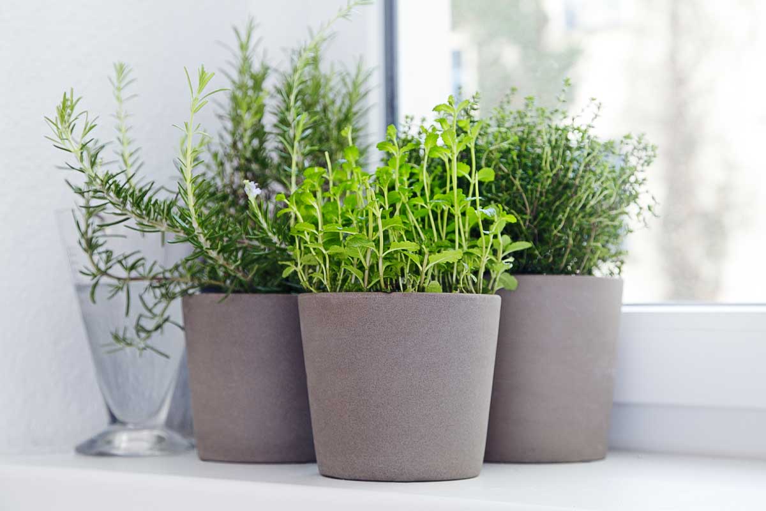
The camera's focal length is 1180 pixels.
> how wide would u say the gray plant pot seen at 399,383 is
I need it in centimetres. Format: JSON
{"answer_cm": 12.5}
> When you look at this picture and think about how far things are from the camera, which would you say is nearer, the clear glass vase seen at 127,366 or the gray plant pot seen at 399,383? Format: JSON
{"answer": "gray plant pot"}
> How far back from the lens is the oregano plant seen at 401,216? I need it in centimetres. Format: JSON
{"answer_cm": 74.7}
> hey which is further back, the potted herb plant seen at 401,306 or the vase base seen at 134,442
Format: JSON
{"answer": "vase base"}
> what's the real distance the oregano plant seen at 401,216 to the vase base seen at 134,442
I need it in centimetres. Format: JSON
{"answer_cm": 28.0}
